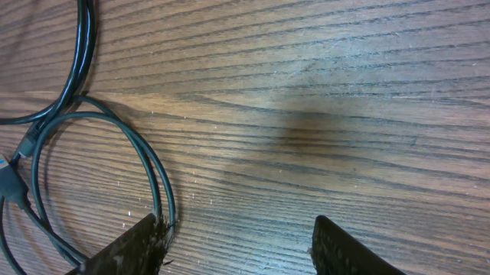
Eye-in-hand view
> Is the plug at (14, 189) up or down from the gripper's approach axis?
In the tool frame, pointing straight at the plug at (14, 189) requires the gripper to move down.
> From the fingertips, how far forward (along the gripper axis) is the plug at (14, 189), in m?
0.089 m or so.
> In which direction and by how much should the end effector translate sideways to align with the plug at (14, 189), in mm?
Roughly 184 mm to the left for the plug at (14, 189).
